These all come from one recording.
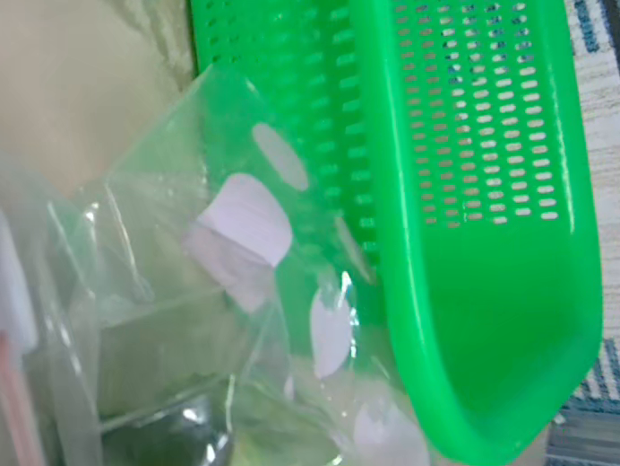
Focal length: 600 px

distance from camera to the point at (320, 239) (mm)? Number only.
208
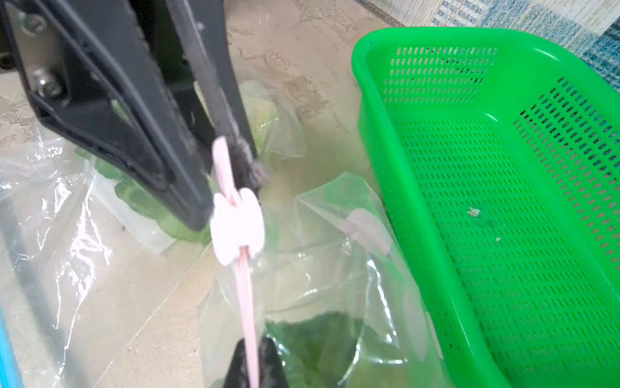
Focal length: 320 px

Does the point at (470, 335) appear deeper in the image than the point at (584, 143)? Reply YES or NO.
NO.
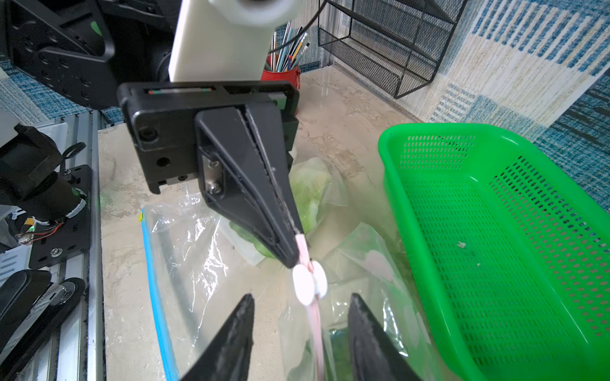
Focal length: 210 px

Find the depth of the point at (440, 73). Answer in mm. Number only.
514
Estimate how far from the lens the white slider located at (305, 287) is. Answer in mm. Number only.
96
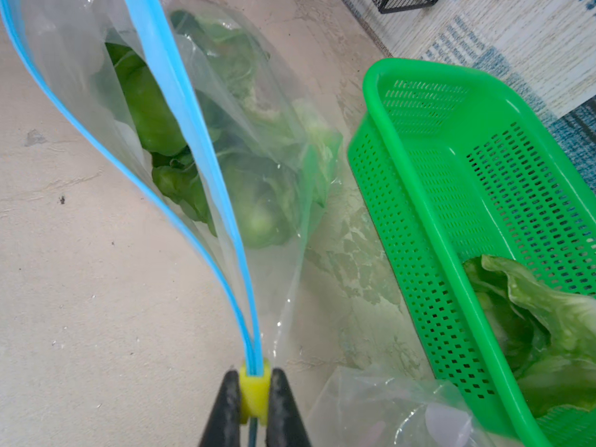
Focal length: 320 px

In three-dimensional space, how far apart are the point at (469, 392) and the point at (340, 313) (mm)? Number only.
119
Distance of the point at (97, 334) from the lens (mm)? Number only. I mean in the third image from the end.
246
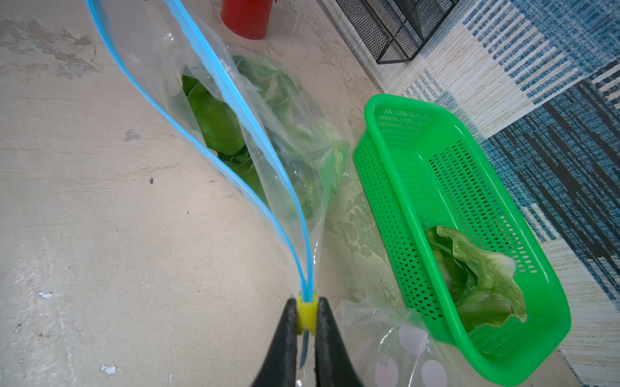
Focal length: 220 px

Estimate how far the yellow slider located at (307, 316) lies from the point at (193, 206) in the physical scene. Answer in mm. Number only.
224
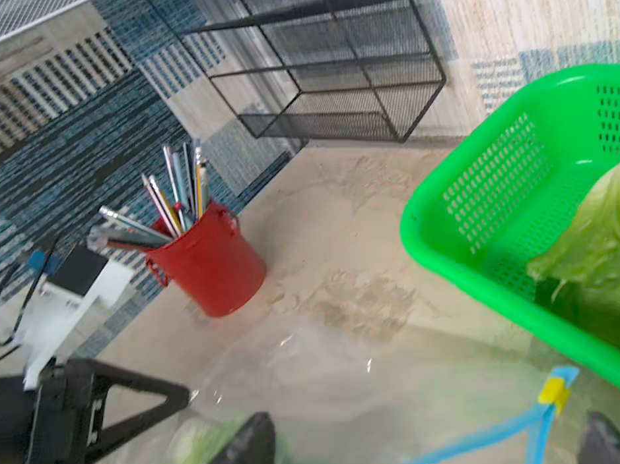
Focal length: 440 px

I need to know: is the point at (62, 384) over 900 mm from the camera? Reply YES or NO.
NO.
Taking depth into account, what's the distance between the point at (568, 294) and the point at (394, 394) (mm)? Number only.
180
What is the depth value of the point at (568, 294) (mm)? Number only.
261
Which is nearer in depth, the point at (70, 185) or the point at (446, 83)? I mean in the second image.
point at (70, 185)
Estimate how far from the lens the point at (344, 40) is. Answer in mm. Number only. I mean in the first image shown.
204
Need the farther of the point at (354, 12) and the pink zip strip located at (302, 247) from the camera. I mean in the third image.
point at (354, 12)
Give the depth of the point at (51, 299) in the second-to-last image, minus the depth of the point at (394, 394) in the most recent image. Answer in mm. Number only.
-203
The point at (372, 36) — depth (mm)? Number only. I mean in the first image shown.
196
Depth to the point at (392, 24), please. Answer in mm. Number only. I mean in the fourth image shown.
584
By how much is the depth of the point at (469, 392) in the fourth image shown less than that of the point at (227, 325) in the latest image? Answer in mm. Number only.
293
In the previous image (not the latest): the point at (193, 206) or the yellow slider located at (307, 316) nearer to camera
yellow slider located at (307, 316)
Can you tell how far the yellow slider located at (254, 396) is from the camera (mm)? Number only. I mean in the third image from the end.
92
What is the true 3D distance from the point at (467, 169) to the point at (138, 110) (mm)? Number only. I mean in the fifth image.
564
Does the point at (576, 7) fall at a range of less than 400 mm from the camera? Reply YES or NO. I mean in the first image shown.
NO.
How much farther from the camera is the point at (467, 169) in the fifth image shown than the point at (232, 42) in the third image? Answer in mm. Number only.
316
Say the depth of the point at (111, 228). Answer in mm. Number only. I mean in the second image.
293
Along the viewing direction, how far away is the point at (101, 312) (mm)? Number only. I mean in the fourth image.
229
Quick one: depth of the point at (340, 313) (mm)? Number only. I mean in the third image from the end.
325
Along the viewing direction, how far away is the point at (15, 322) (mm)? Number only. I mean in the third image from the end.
202
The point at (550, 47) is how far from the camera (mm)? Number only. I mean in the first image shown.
425
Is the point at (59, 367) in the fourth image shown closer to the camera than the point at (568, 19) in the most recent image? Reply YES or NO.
YES.
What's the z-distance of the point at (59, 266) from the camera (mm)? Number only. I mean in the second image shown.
263
